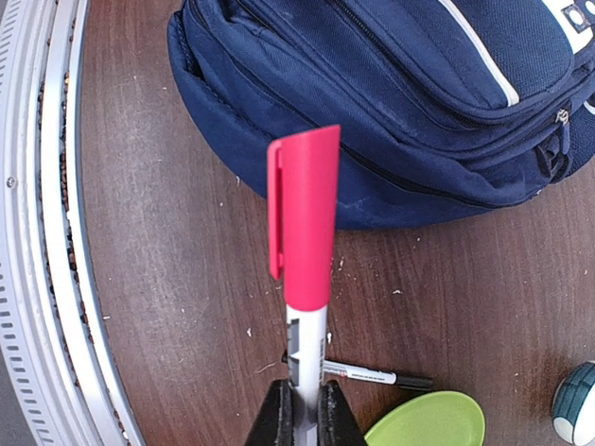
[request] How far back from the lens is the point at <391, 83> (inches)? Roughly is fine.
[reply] Its depth is about 6 in.
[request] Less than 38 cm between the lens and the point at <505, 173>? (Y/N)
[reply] Y.
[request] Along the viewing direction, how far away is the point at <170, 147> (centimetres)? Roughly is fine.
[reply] I'd say 24 cm.
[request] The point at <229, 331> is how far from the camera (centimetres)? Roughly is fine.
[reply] 24 cm from the camera.
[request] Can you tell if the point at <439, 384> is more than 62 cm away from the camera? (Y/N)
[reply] N.
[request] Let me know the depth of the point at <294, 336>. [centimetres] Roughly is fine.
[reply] Approximately 7 cm.
